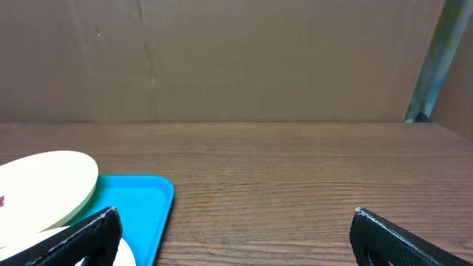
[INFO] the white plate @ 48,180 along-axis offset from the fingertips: 0.245m
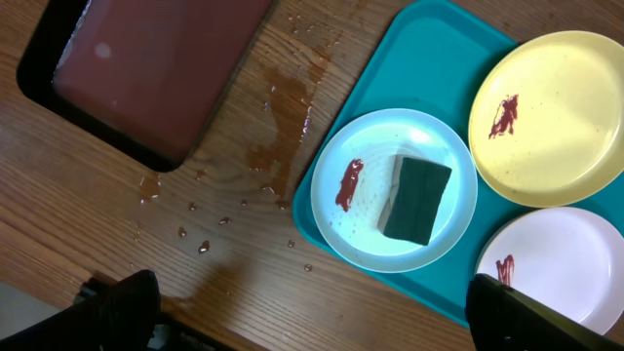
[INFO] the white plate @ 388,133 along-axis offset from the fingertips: 0.274m
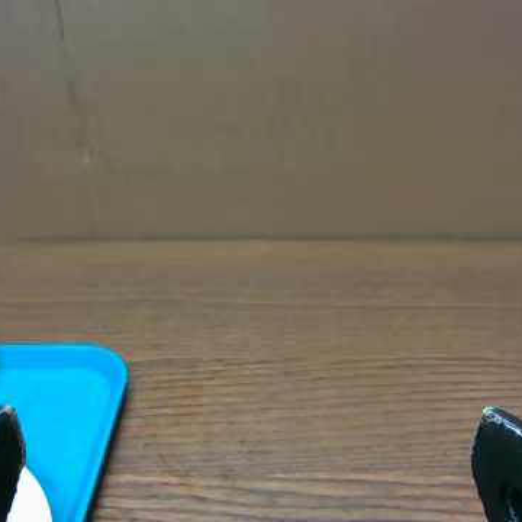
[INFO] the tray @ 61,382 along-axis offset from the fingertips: 0.224m
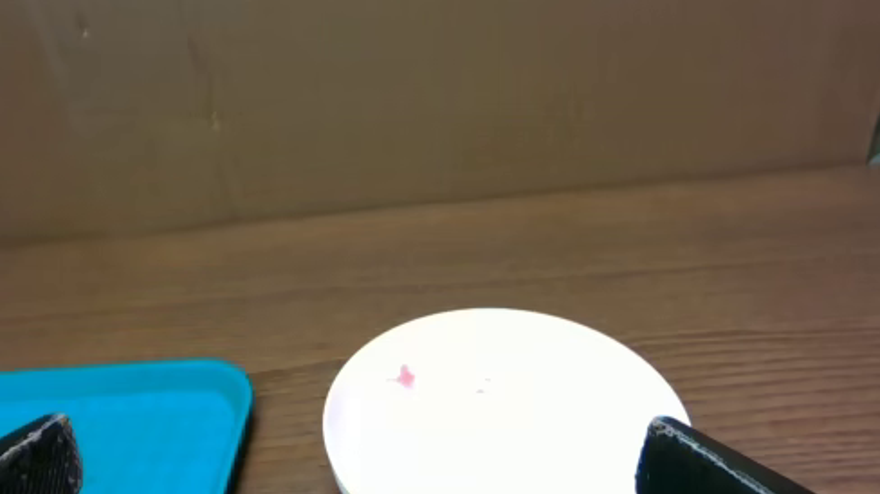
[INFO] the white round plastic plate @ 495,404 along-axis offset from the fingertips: 0.188m
